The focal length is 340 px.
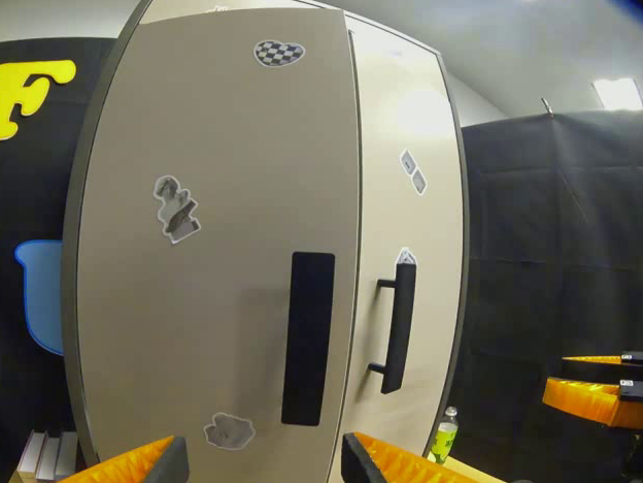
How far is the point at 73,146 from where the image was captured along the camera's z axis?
0.669 meters

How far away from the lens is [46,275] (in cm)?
60.9

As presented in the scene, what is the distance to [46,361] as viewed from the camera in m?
0.574

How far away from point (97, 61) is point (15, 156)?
43.3 cm

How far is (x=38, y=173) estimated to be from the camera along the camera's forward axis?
1.976 ft

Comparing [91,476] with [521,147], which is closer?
[91,476]

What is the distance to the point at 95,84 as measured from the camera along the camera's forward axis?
0.708m

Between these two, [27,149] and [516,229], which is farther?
[516,229]

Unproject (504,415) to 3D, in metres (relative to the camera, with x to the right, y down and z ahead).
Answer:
(0.702, 0.657, 0.902)

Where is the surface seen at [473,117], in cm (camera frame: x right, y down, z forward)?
(105.8, -97.9, 193.7)

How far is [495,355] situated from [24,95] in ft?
5.890

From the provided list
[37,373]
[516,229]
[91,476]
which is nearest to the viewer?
[91,476]

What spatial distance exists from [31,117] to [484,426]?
185.9 cm

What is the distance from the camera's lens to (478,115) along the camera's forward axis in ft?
6.559

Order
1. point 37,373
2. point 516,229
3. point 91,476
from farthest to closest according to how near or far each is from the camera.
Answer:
point 516,229 → point 37,373 → point 91,476

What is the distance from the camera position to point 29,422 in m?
0.485

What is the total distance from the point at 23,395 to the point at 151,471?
0.884 m

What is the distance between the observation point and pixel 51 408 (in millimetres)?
547

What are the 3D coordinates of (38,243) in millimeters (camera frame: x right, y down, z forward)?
(-692, -26, 599)

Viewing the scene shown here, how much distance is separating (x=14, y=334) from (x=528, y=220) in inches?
64.88

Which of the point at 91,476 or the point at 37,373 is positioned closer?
the point at 91,476

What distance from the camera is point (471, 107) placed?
6.408ft

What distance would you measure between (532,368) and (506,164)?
85.3 centimetres
